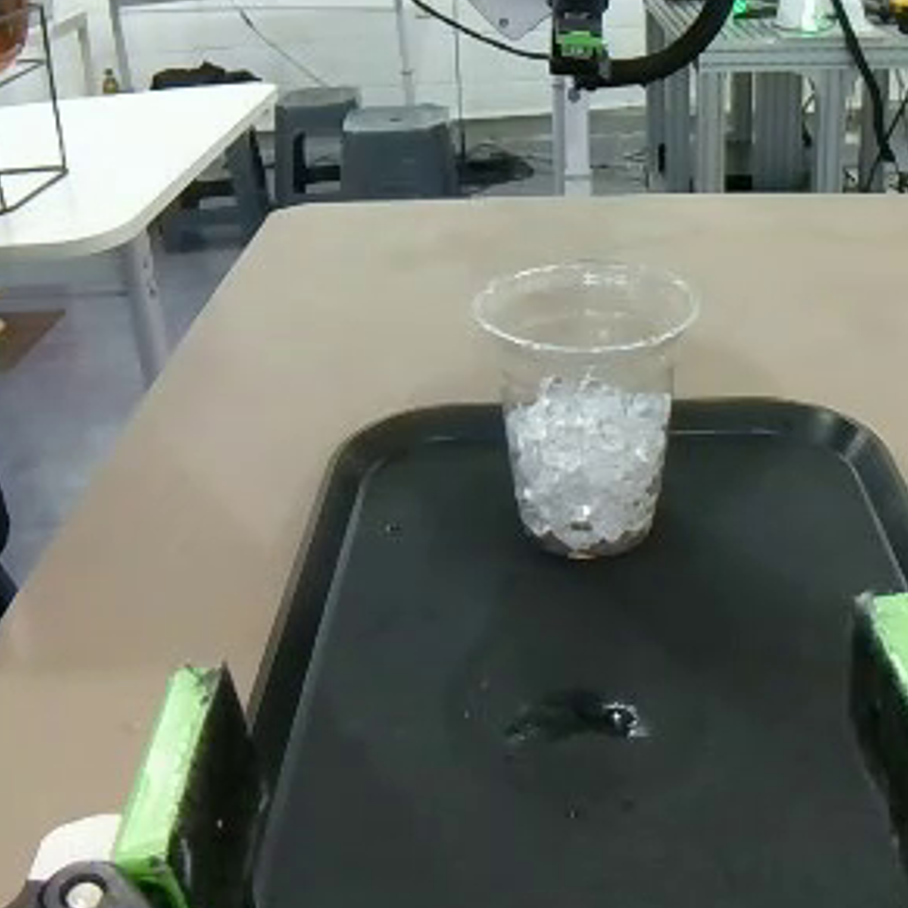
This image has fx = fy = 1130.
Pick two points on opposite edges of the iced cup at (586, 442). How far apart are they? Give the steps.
Real span ≈ 12.9 cm
Edges: (586, 260), (586, 556)
Span in pixels = 556 − 260 = 296 px
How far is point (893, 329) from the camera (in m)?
0.675
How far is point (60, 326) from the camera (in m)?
3.010
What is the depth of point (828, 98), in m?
2.372
